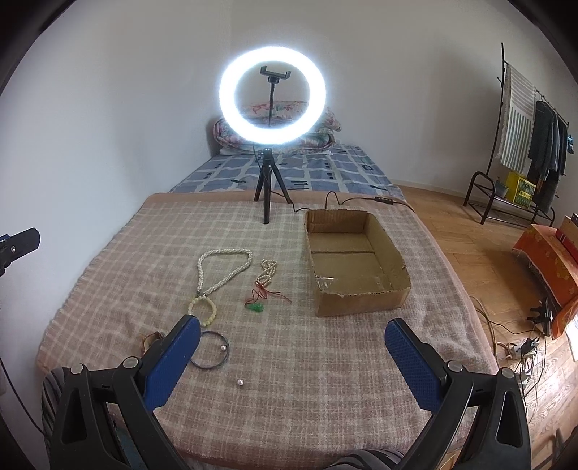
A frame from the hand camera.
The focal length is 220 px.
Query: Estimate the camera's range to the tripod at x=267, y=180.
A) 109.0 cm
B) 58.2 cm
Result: B
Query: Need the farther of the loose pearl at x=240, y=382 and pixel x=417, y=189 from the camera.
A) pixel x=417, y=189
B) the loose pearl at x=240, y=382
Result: A
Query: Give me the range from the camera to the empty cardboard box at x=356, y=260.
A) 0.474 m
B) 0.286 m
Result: A
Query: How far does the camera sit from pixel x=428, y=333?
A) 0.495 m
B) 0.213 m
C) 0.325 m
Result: C
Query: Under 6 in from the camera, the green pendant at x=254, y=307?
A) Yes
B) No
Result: B
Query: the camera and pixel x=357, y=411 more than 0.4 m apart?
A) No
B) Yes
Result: A
